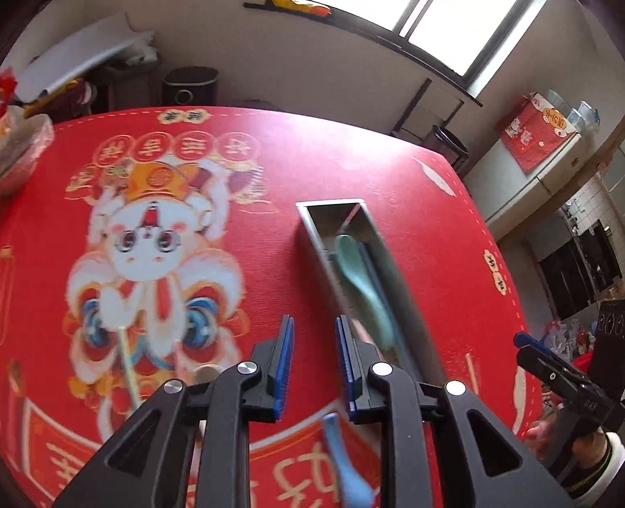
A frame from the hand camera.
pixel (311,385) vs pixel (415,395) depth delta	158 millimeters
real distance pixel (217,231) to pixel (438,152)	1286 millimeters
estimated 3D distance, pixel (505,313) to pixel (311,385)	440 millimeters
pixel (438,152) farther than pixel (505,313) by	747 millimeters
camera range to pixel (241,71)	860 millimeters
pixel (344,428) observed depth	205 millimeters
pixel (217,231) depth estimate	273 millimeters
pixel (415,395) → pixel (344,428) length	196 millimeters
